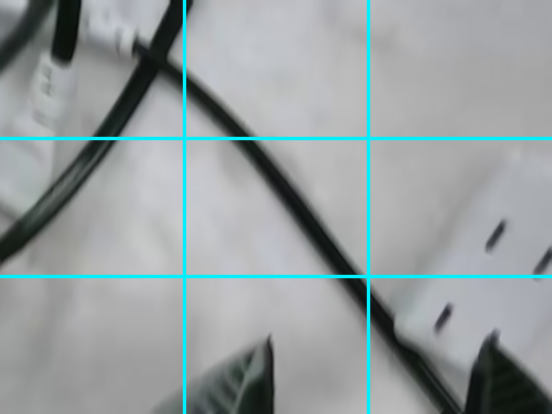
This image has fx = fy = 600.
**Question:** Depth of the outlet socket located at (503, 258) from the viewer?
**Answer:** approximately 0.149 meters

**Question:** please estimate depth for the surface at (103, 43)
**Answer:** approximately 0.157 meters

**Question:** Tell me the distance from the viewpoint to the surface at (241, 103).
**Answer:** approximately 0.158 meters

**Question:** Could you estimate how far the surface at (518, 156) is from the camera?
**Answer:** approximately 0.146 meters

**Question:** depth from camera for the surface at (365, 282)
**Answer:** approximately 0.155 meters

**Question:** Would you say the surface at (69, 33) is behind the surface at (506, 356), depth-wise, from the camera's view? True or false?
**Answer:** true

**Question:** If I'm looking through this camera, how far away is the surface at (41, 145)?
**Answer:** approximately 0.168 meters

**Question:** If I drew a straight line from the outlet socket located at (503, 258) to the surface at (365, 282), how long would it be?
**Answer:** approximately 0.035 meters

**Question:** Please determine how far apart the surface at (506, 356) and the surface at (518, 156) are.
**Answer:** approximately 0.054 meters

